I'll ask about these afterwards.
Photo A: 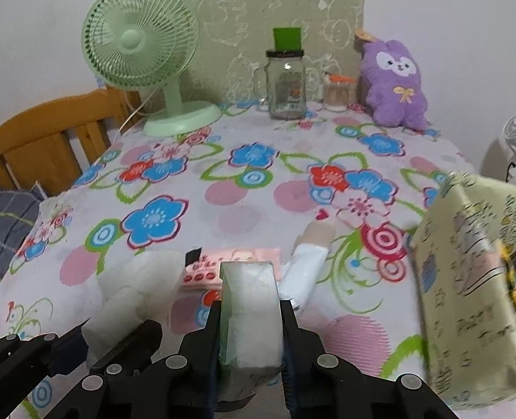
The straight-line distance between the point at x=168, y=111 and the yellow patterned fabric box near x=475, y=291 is 58.8 cm.
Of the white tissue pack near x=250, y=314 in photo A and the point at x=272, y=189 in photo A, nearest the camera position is the white tissue pack near x=250, y=314 in photo A.
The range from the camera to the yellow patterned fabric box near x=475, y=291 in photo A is 11.4 cm.
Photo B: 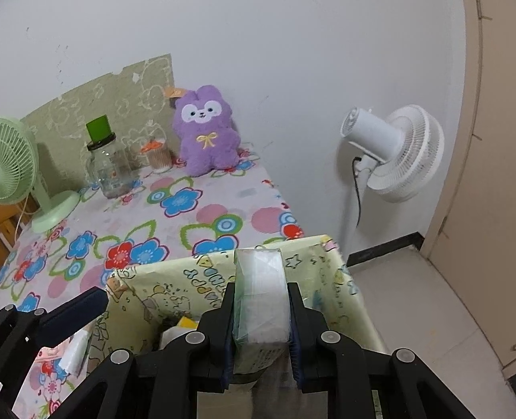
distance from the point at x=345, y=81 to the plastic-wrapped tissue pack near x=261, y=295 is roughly 71.4 cm
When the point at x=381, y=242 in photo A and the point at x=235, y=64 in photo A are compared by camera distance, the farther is the point at x=235, y=64 in photo A.
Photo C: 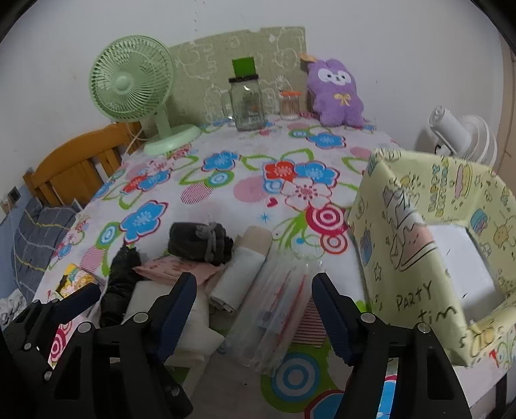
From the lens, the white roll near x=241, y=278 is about 16.8 cm away.
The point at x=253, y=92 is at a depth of 42.9 cm.
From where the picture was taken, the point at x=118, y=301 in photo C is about 13.2 cm away.
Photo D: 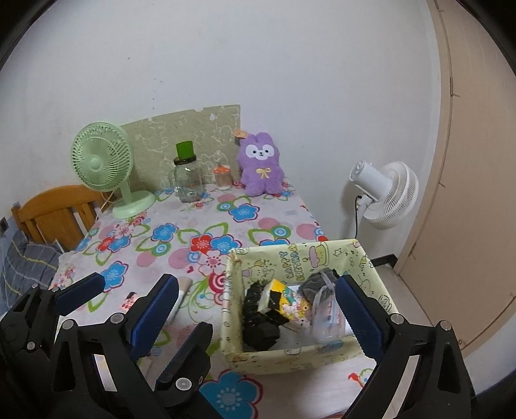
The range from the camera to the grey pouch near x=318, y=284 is 26.1 cm.
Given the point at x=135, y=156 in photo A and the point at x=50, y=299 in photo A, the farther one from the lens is the point at x=135, y=156 in photo A.
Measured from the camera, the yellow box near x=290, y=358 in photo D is 14.9 cm away.
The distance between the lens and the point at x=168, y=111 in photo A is 54.1 cm.
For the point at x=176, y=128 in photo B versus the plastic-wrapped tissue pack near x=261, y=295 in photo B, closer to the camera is the plastic-wrapped tissue pack near x=261, y=295 in photo B.
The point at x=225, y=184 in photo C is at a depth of 31.4 cm.
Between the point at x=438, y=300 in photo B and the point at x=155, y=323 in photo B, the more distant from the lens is the point at x=438, y=300 in photo B.
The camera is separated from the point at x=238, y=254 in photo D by 27.0 cm.
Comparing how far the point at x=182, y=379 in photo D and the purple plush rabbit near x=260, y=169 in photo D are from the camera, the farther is the purple plush rabbit near x=260, y=169 in photo D.
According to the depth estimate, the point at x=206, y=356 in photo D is 8.6 cm from the camera.
